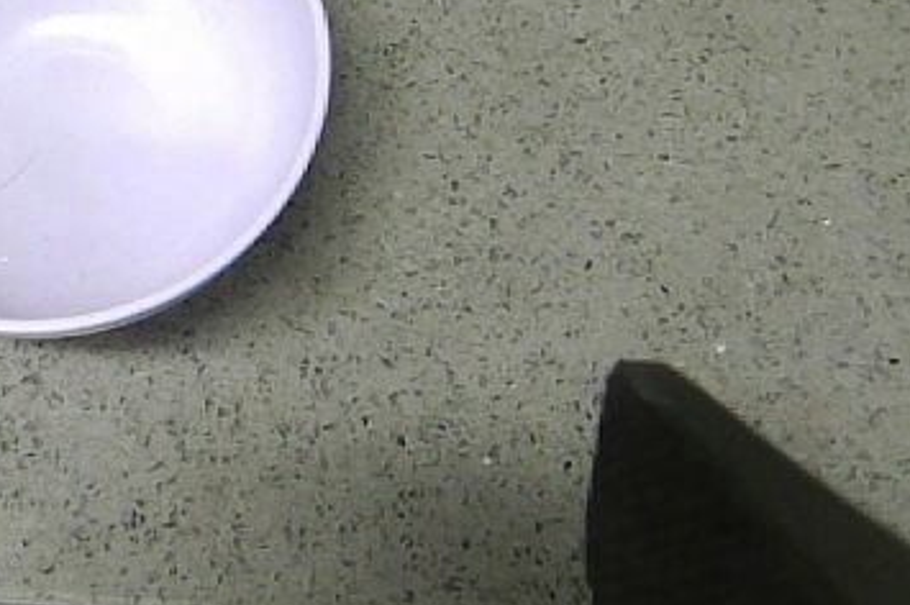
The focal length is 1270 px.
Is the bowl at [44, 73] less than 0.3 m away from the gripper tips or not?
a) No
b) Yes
b) Yes
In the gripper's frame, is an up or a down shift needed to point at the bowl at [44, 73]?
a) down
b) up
a) down
